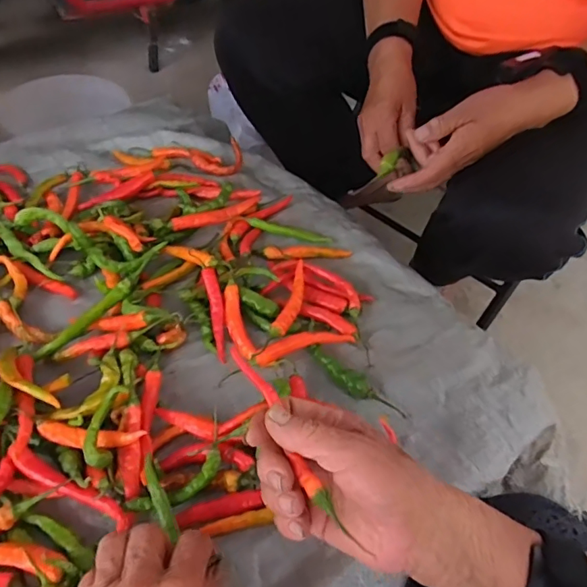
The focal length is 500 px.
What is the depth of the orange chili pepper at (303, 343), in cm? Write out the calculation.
Endpoints: (255, 362), (352, 335)
Real size ≈ 9.9 cm
Size in pixels = √((352 - 255)² + (362 - 335)²) = 101 px
Distance from the camera = focal length × real size / size in pixels = 500 × 9.9 / 101 = 49.0 cm
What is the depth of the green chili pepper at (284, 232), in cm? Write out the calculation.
Endpoints: (246, 221), (331, 242)
Real size ≈ 10.8 cm
Size in pixels = √((331 - 246)² + (242 - 221)²) = 88 px
Distance from the camera = focal length × real size / size in pixels = 500 × 10.8 / 88 = 61.4 cm
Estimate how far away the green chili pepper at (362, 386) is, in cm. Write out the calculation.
Endpoints: (312, 357), (406, 416)
Real size ≈ 10.1 cm
Size in pixels = √((406 - 312)² + (416 - 357)²) = 111 px
Distance from the camera = focal length × real size / size in pixels = 500 × 10.1 / 111 = 45.5 cm
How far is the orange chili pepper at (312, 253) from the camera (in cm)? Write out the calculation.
Endpoints: (263, 252), (350, 251)
Real size ≈ 10.4 cm
Size in pixels = √((350 - 263)² + (252 - 251)²) = 87 px
Distance from the camera = focal length × real size / size in pixels = 500 × 10.4 / 87 = 59.8 cm
